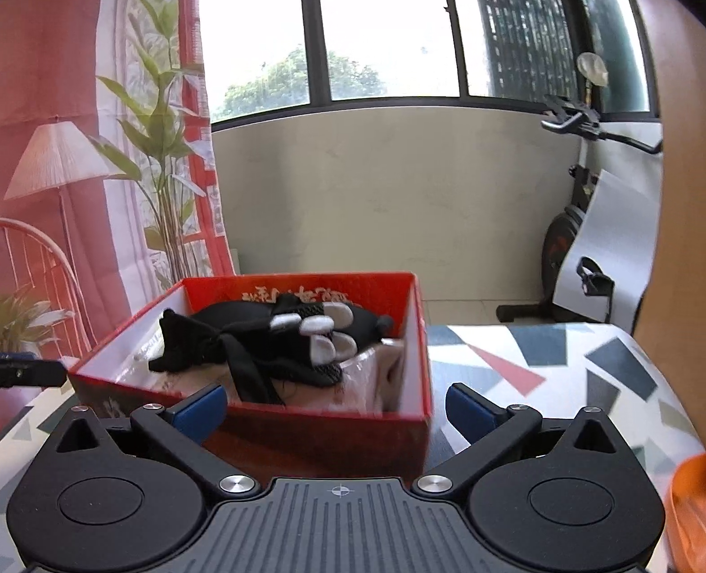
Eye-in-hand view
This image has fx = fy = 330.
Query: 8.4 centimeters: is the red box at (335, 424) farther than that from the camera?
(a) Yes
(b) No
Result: a
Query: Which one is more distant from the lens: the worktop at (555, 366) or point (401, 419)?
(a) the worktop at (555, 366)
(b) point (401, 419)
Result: a
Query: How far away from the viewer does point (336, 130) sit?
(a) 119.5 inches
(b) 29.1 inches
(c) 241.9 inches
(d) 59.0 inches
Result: d
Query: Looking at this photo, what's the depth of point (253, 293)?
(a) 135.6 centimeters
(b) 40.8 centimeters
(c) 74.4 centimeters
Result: b
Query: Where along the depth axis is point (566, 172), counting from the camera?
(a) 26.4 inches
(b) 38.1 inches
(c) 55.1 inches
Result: c
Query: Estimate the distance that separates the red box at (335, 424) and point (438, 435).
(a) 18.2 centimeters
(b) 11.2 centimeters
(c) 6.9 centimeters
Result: a
